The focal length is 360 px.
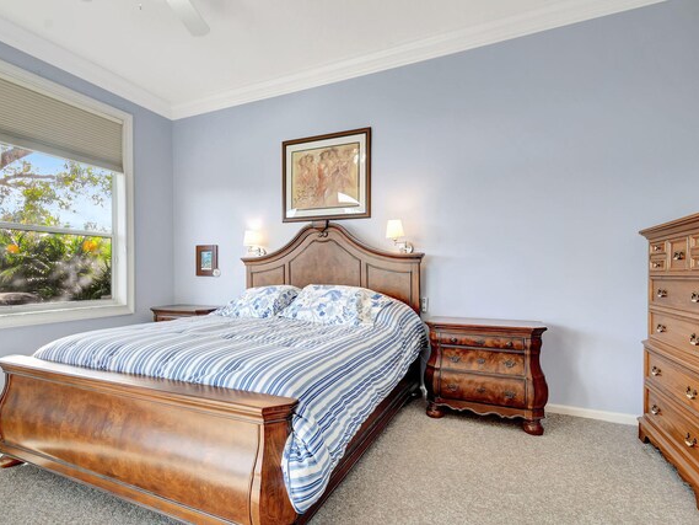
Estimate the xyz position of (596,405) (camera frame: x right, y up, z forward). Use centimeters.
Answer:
(185, -107, 269)

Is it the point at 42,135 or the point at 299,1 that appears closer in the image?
the point at 299,1

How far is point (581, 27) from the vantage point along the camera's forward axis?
2.74 meters

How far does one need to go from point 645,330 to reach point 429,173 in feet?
6.57

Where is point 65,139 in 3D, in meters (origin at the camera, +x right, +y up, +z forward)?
(-2.68, 1.16, 3.36)

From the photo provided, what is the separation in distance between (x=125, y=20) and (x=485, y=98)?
2999 mm

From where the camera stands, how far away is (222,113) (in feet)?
13.6

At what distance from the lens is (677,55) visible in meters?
2.51

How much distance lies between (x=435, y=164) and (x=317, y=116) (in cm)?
135

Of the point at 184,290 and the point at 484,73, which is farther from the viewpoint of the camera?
the point at 184,290

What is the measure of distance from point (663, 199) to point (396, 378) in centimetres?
227

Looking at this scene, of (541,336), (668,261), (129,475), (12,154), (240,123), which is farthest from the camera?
(240,123)

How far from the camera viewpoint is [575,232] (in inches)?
108

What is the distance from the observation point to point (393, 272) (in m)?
3.23

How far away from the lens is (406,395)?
283 centimetres

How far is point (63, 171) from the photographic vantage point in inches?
135

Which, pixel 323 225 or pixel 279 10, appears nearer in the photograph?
pixel 279 10

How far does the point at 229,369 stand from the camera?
1.54 metres

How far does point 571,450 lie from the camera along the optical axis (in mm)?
2178

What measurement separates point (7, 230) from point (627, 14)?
5.19 m

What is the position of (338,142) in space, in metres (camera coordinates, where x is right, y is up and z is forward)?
(-0.11, 1.20, 3.54)

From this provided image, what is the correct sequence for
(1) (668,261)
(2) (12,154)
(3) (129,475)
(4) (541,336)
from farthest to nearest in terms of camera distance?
(2) (12,154), (4) (541,336), (1) (668,261), (3) (129,475)

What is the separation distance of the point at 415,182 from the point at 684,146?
74.4 inches
